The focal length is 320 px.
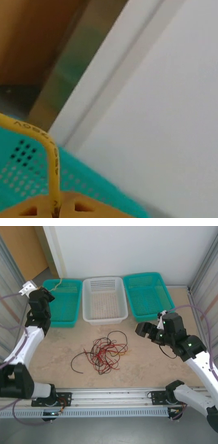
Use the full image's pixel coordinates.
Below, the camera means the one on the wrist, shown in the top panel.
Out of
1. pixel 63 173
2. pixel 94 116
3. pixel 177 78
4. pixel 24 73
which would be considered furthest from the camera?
pixel 24 73

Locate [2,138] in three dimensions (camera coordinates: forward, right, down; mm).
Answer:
(424, -146, 42)

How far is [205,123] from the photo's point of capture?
50.0 centimetres

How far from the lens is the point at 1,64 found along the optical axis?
173.3 centimetres

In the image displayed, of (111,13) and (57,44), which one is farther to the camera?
(57,44)

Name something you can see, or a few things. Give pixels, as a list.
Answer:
- yellow cable (40, 141)

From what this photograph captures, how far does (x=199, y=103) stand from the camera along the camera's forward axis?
48.9 cm

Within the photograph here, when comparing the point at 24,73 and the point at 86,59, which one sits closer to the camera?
the point at 86,59

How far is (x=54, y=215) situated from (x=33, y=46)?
1810mm

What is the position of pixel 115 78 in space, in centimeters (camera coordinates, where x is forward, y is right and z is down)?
(50.0, 0.9, -4.7)

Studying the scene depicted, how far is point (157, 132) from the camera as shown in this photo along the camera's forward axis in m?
0.525

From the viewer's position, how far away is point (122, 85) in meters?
0.505

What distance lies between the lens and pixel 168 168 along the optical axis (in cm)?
54.8

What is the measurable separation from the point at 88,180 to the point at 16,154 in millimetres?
108

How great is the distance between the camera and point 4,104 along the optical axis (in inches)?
67.74

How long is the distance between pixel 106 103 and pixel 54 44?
146.7 cm

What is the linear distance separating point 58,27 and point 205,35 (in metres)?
1.482

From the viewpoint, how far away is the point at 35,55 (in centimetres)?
186.5
